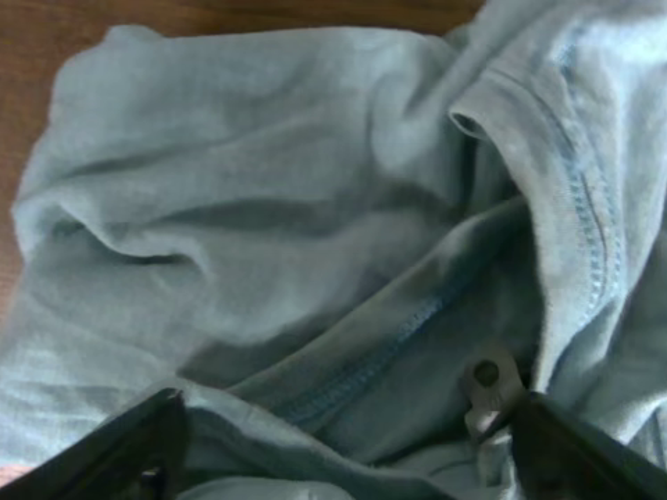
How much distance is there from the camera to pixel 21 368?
0.387 ft

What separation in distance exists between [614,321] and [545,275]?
0.080 feet

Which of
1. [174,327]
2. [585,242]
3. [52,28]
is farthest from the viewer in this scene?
[52,28]

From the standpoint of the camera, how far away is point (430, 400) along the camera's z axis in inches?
4.29

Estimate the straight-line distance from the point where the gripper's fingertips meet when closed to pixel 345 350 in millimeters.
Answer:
18

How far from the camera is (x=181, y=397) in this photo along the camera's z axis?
9.5 cm

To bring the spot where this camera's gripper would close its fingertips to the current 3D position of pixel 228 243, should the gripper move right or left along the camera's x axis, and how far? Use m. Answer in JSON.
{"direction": "left", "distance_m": 0.029}

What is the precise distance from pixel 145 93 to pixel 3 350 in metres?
0.08

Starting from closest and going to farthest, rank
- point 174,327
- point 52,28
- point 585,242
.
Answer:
1. point 585,242
2. point 174,327
3. point 52,28

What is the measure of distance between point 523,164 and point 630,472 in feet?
0.19

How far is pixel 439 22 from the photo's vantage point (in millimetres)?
143

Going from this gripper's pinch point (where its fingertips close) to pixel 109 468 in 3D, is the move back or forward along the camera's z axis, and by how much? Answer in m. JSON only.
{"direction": "back", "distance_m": 0.029}

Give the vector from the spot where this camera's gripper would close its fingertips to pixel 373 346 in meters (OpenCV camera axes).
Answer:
(0.007, -0.011, 0.016)

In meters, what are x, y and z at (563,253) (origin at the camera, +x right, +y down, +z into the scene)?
(0.047, 0.001, 0.089)

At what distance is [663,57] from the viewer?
0.10 meters

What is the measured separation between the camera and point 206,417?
0.10 m

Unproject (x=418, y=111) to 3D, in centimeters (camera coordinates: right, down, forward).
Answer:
(2.2, -3.6, 11.7)

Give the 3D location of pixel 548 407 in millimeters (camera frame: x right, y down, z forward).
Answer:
(39, 29, 81)

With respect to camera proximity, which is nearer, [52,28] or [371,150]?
[371,150]

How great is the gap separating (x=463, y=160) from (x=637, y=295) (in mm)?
54

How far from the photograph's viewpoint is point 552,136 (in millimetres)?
93

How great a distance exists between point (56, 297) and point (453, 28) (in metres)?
0.14

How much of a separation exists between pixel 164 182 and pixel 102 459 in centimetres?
6.8

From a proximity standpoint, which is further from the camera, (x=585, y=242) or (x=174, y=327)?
(x=174, y=327)

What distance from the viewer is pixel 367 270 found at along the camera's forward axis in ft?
0.37

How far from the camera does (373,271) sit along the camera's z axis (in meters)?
0.11
